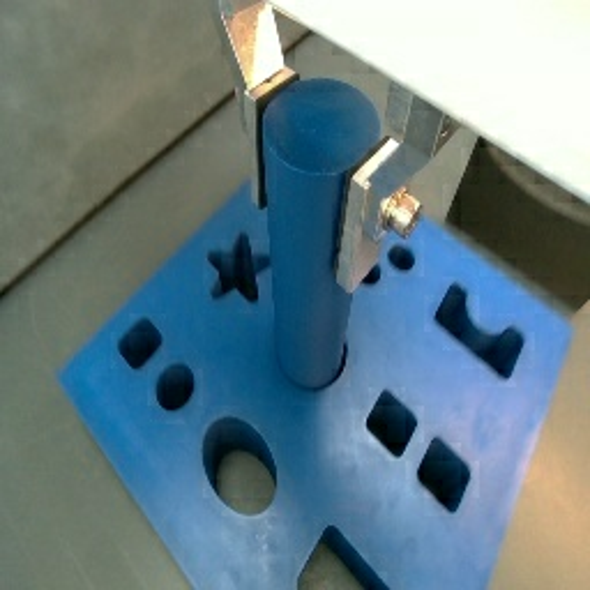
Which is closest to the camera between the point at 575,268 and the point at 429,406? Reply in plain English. Out of the point at 575,268 and the point at 429,406, closest to the camera is the point at 429,406.
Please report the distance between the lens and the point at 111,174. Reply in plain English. From the viewpoint of this photo, the point at 111,174 is 35.1 cm away.
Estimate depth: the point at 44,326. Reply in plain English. The estimated depth of the point at 44,326 from the camera is 28.3 cm.
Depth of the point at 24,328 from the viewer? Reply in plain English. The depth of the point at 24,328 is 28.1 cm.
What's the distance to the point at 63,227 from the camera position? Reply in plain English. The camera sees the point at 63,227 at a depth of 32.8 cm.
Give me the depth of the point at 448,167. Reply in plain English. The distance from the camera to the point at 448,167 is 36.3 cm.
